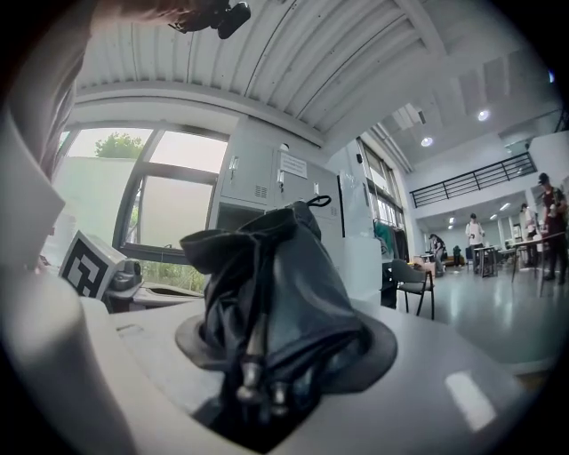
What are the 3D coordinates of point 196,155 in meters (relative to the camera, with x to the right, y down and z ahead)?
(-1.019, -0.833, 1.278)

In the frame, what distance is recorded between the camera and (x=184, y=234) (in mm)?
1110

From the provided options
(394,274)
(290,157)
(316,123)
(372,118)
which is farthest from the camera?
(316,123)

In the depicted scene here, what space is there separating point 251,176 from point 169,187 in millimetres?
1073

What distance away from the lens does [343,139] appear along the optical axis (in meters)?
1.586

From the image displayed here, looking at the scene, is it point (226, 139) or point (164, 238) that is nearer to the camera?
point (164, 238)

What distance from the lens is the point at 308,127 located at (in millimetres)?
1640

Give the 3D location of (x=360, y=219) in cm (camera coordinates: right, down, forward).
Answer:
(74.6, -7.2, 123.1)

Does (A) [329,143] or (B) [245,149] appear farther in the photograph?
(A) [329,143]

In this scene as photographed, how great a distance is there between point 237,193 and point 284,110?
1578 mm

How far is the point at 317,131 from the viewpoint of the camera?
172.3 centimetres

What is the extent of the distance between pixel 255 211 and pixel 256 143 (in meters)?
0.464

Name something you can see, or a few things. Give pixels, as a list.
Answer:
- umbrella (276, 285)

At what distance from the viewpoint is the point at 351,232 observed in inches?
43.38

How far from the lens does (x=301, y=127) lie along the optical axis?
156.6 centimetres

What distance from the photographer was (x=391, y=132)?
3.215m

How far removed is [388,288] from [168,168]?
299.7 centimetres

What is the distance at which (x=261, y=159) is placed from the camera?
0.776 metres
